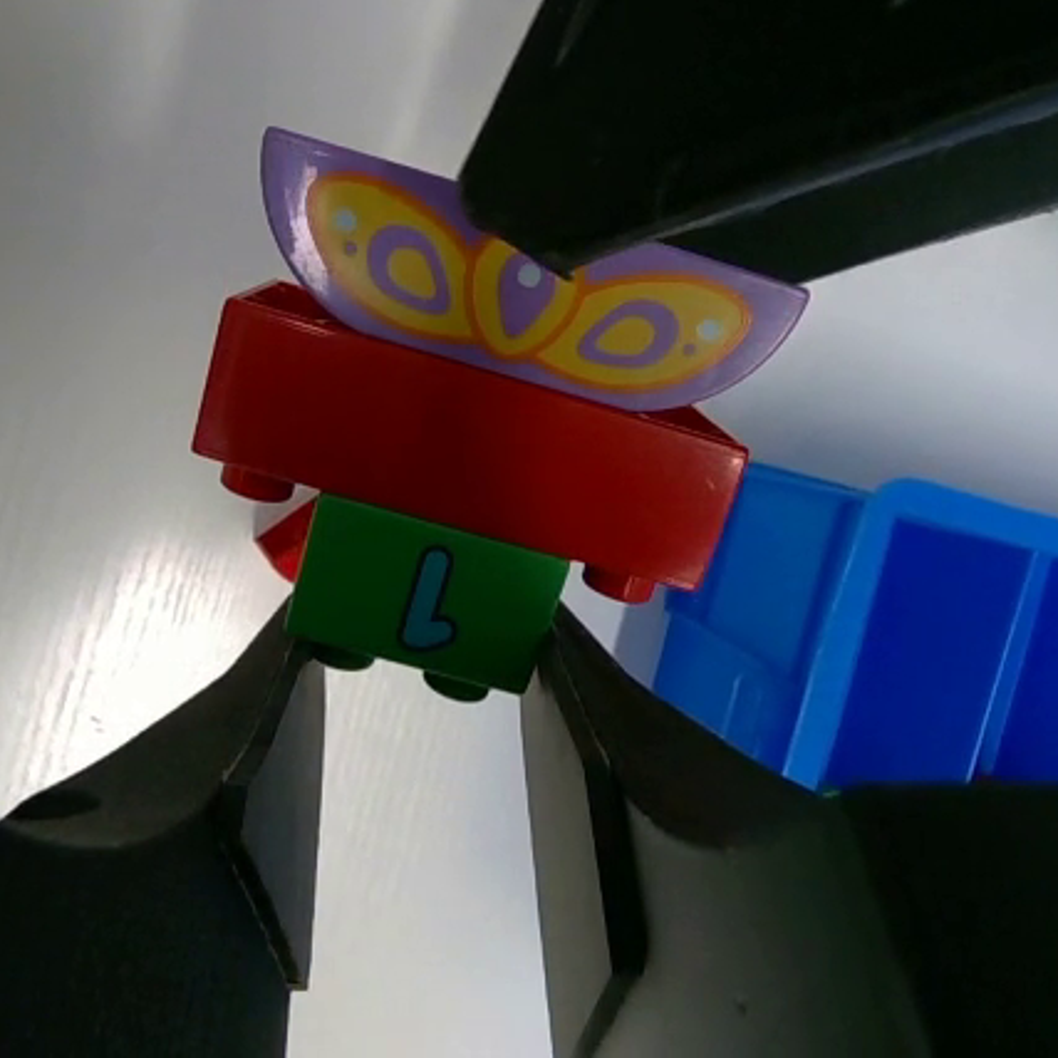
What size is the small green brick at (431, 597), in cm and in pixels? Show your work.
Physical size ≈ 3.1 cm
Endpoints: (303, 562), (546, 630)
Size in the image = sqrt((546 - 303)^2 + (630 - 562)^2) = 252 px
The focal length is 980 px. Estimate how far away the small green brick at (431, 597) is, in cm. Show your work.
Depth = focal length * physical size / size in the image = 980 * 3.1 / 252 = 12.1 cm
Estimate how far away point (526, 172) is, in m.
0.08
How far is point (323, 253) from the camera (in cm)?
10.7
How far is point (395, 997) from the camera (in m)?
0.32
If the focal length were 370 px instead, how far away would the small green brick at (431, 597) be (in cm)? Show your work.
Depth = focal length * physical size / size in the image = 370 * 3.1 / 252 = 4.6 cm
